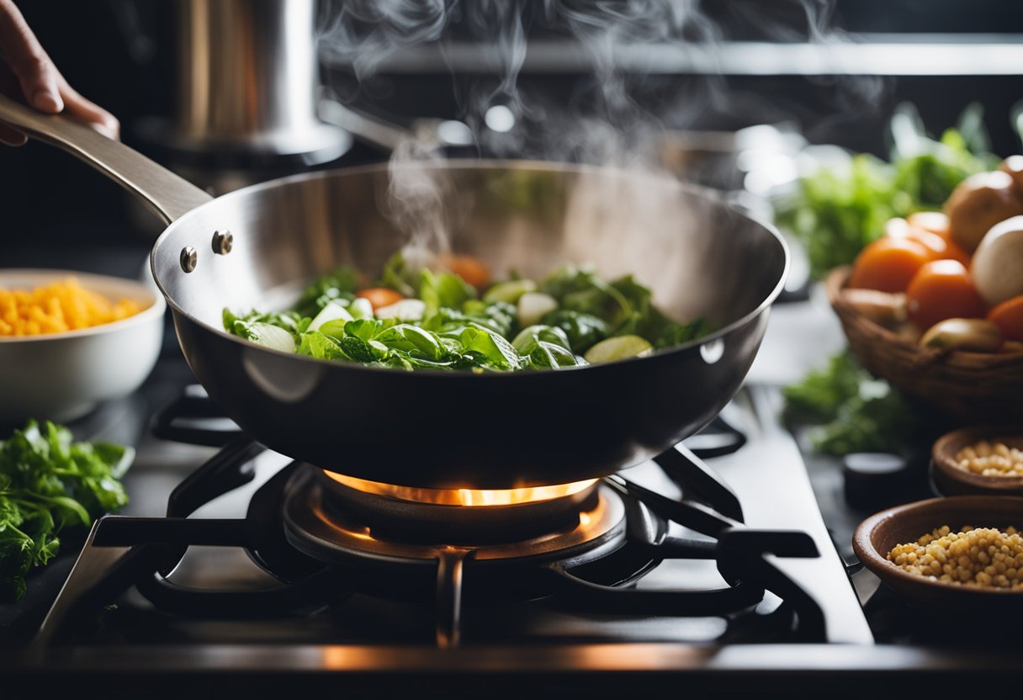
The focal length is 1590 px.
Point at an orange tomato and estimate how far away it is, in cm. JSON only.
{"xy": [888, 264], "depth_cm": 81.5}
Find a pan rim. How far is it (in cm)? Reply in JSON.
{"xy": [482, 163], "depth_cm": 80.9}
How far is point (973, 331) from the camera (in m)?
0.734
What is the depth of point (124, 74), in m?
1.102
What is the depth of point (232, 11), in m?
0.917
